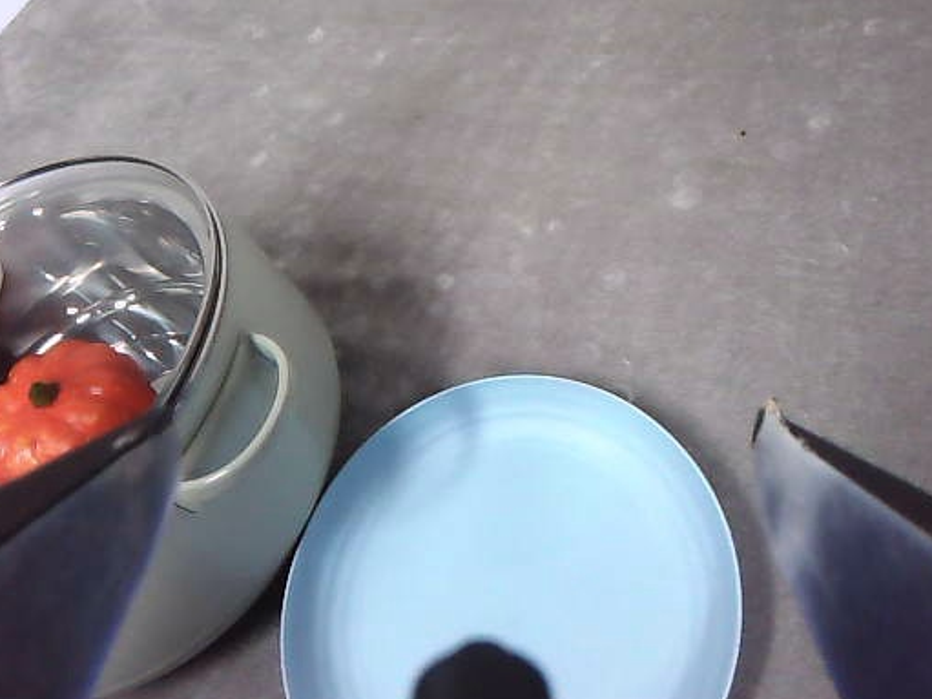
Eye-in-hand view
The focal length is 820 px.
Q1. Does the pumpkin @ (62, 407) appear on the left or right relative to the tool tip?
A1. left

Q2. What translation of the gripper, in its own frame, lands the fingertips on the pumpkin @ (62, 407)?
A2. left by 18.5 centimetres, down by 12.3 centimetres, forward by 21.5 centimetres

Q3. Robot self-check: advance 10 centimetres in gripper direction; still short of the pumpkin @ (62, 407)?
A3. yes

